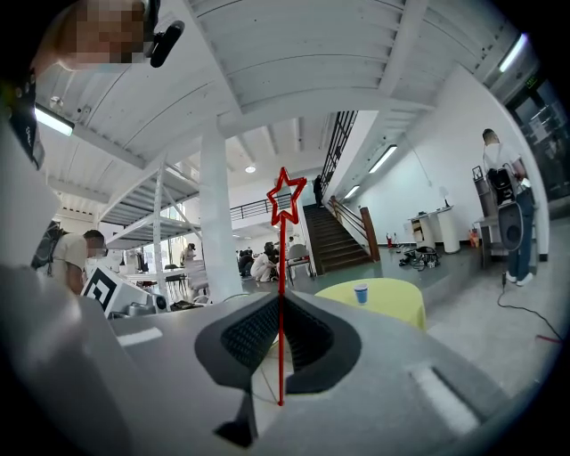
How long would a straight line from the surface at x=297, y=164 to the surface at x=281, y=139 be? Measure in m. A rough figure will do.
approx. 1.63 m
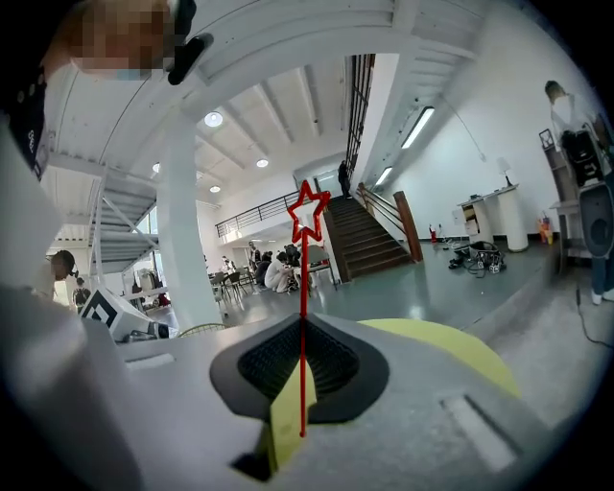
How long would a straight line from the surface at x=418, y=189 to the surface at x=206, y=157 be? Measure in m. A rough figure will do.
approx. 7.89 m
